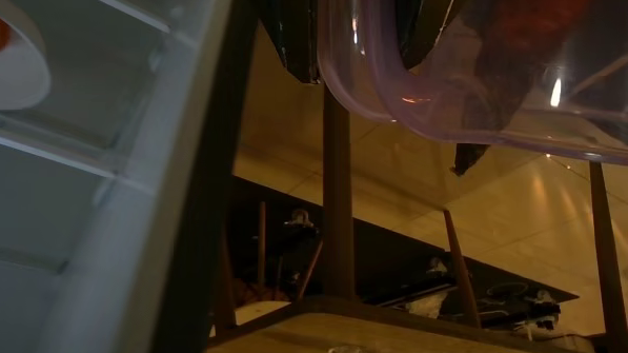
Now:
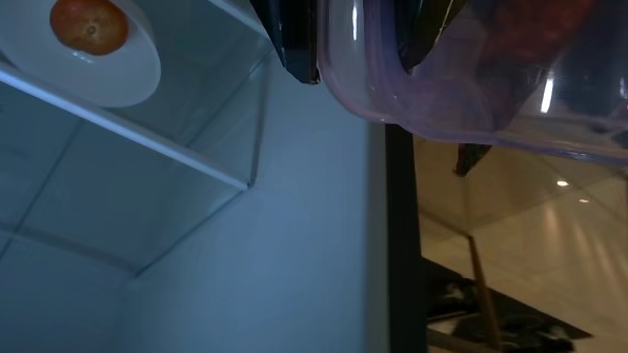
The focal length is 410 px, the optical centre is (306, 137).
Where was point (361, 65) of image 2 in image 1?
moved
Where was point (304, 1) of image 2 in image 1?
on the gripper
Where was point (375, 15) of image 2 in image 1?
on the gripper
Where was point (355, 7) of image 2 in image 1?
moved
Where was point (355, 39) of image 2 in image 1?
moved
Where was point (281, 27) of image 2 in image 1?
on the gripper
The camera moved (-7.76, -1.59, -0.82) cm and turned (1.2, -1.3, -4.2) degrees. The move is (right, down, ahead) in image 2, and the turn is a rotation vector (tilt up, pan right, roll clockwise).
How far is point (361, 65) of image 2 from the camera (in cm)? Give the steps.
In image 1: it moved, so can't triangulate
Depth by eye ≈ 9.0 cm
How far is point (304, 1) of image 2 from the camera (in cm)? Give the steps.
In image 1: it moves with the camera, so can't triangulate
Depth by eye ≈ 7.4 cm
